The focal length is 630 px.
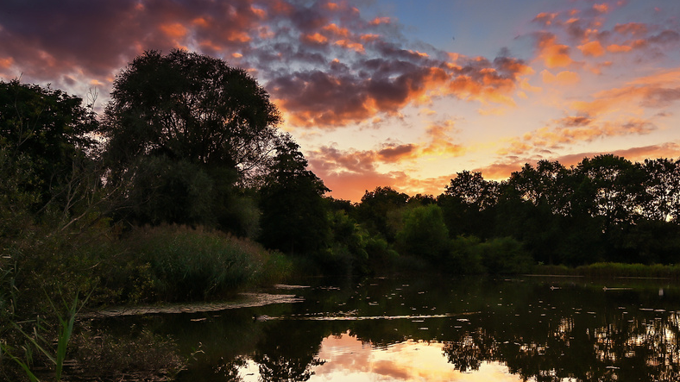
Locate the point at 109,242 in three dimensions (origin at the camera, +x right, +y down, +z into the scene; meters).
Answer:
(-3.30, 0.87, 10.49)

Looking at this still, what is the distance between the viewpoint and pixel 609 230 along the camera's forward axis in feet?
135

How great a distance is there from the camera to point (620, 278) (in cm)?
3125

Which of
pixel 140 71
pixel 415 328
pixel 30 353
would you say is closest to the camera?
pixel 30 353

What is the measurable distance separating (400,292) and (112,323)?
11393 mm

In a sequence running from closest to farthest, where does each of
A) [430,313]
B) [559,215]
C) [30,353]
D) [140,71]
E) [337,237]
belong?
[30,353], [430,313], [140,71], [337,237], [559,215]

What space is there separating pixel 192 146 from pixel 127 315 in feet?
54.5

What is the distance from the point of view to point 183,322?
1156cm

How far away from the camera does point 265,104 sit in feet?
96.5

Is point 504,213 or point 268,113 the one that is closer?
point 268,113

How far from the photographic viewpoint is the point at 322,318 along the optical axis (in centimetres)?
1266

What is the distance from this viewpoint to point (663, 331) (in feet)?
32.3

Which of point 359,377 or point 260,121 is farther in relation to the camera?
point 260,121

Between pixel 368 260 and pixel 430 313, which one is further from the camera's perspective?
pixel 368 260

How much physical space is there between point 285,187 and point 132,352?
2299 centimetres

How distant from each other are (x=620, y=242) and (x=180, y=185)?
1147 inches

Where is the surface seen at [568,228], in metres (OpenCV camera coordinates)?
(16.52, 2.70, 42.83)

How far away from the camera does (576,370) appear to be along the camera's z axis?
675 centimetres

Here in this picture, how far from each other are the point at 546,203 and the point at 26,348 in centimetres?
4365

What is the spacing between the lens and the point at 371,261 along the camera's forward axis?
36931 mm

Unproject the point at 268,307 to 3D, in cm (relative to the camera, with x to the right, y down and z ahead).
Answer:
(-148, 272, 1482)

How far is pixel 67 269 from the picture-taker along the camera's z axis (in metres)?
7.04

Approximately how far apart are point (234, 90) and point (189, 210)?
22.9 ft
